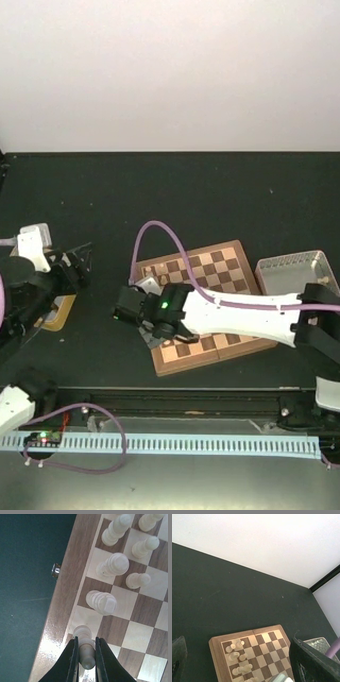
need to line up on the board located at (217, 653), how much each way -> left 5.6cm, down 20.5cm
Forward distance along the approach axis, fingertips to the board located at (217, 653)? -> 18.1cm
